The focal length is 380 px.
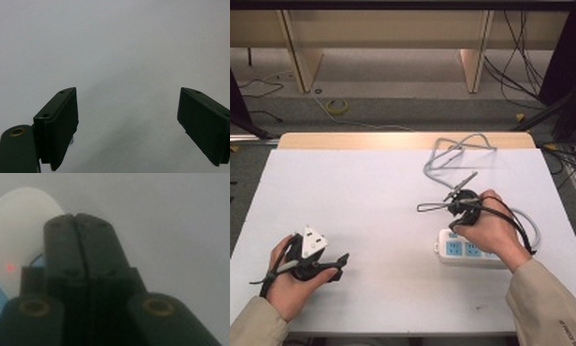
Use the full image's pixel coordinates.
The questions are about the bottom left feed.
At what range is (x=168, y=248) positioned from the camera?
0.16m

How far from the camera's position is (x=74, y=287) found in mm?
82

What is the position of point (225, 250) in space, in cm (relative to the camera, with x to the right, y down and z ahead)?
(4.3, -0.4, 16.4)

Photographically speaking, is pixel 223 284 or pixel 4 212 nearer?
pixel 4 212

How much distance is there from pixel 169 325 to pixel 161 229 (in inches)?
3.55

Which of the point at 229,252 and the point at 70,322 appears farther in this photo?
the point at 229,252

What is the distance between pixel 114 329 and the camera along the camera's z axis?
0.281ft

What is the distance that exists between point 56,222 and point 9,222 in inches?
0.60

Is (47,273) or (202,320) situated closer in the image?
(47,273)

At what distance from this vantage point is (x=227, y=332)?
6.47 inches

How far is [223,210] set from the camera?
16.4 cm

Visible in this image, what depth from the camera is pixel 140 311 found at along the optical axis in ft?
0.25

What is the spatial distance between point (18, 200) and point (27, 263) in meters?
0.02

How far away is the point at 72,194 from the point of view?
5.94 inches

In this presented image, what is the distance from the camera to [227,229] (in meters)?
0.17

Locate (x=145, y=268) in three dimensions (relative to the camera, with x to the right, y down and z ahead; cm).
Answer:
(1.1, 0.3, 15.7)

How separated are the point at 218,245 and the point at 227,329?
33 mm
